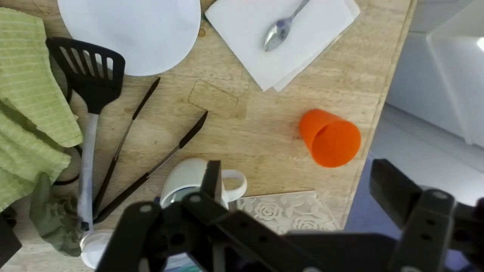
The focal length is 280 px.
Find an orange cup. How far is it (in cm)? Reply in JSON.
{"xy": [331, 137], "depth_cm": 44.3}
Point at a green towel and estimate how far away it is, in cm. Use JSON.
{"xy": [30, 95], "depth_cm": 35.2}
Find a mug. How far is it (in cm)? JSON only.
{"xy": [185, 174], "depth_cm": 38.5}
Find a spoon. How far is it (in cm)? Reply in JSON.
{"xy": [278, 34], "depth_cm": 39.3}
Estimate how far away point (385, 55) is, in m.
0.440
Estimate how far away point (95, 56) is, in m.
0.341
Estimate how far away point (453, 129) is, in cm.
76.6
